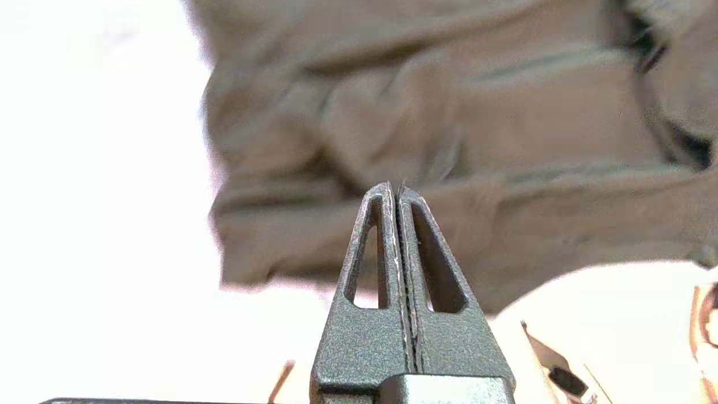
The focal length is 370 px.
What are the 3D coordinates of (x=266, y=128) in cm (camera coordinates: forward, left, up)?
(24.6, 6.1, 4.8)

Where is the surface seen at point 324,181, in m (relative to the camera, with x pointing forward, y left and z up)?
(0.260, 0.024, 0.014)

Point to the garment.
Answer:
(509,141)

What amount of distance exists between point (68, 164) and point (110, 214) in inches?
1.48

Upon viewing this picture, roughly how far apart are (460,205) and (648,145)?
171 mm

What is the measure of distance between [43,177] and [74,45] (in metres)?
0.081

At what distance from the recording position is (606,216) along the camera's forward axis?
0.287 m

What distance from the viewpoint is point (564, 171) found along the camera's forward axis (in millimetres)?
284

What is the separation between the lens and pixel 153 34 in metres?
0.231

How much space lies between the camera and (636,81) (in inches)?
11.73

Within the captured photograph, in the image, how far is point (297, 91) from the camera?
25.1 cm

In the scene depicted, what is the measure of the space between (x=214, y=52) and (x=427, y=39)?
14.9 centimetres

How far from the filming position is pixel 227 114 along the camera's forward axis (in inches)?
9.57

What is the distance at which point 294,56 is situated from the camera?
0.251 metres

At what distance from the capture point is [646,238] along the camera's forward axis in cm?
29.7
